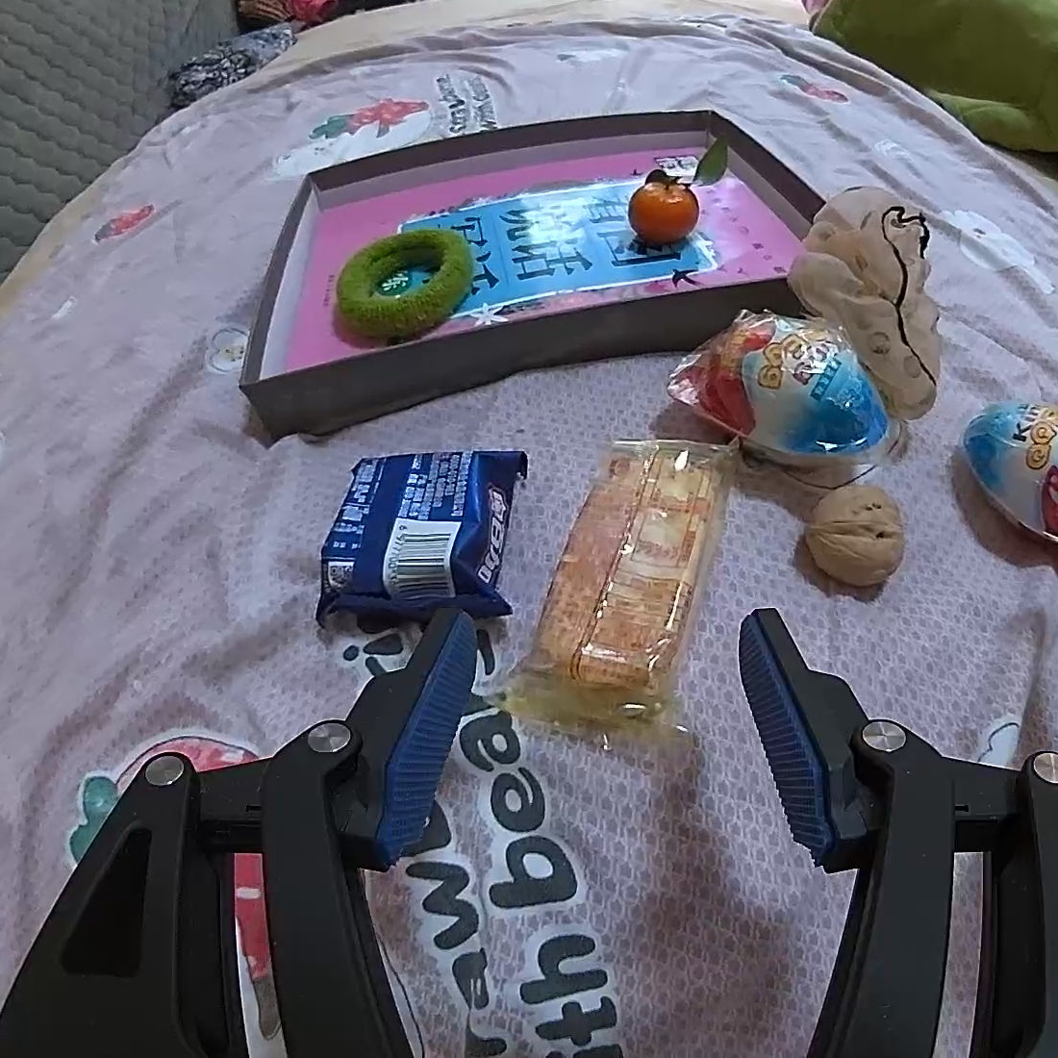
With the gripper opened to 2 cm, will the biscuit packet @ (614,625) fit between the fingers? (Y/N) N
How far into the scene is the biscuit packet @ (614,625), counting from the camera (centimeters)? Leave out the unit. 14.7
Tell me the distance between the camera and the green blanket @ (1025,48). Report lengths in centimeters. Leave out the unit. 41.3
